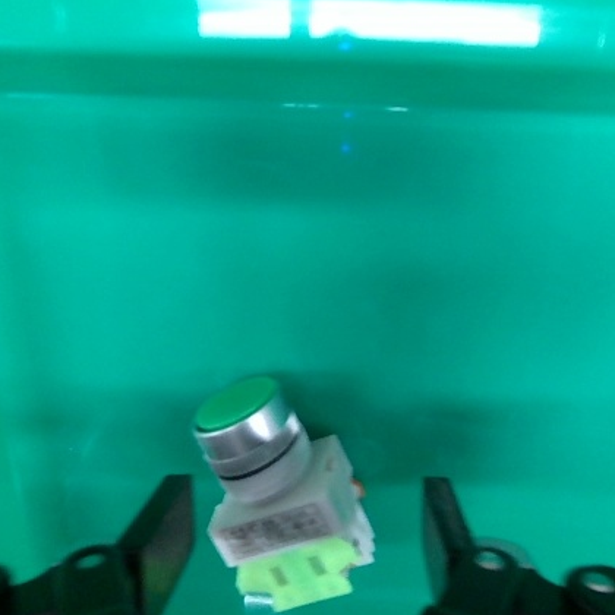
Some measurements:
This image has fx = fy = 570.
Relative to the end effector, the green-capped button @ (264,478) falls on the left.
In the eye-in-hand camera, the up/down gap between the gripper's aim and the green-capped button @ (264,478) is 1.3 cm up.
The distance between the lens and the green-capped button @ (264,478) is 15.0 cm.
